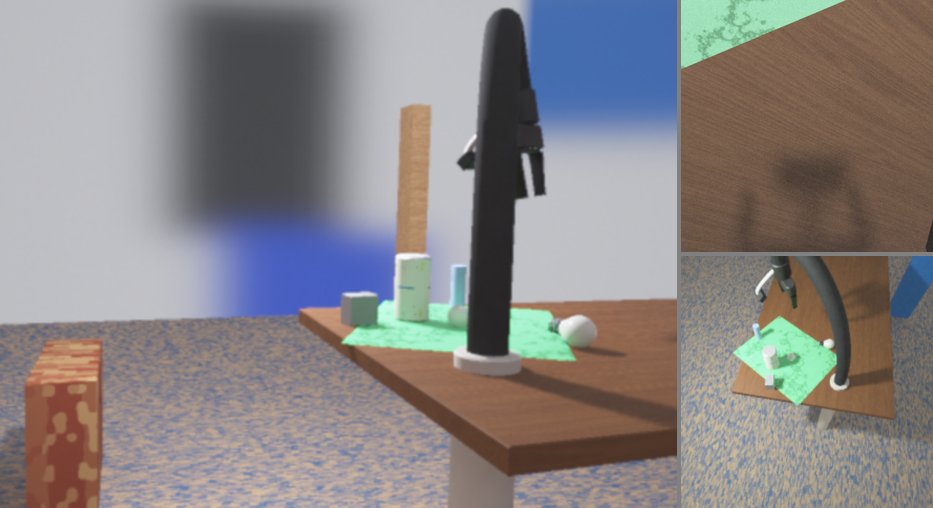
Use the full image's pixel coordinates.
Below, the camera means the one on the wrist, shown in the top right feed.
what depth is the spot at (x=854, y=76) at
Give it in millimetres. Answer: 380 millimetres
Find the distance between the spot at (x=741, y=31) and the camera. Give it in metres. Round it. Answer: 0.33 metres
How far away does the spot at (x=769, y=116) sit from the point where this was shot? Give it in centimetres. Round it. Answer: 41 centimetres
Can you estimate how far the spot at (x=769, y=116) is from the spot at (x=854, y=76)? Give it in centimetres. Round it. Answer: 11 centimetres
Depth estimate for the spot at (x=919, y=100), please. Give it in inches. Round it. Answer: 16 inches
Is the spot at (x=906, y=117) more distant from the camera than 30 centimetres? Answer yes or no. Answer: yes
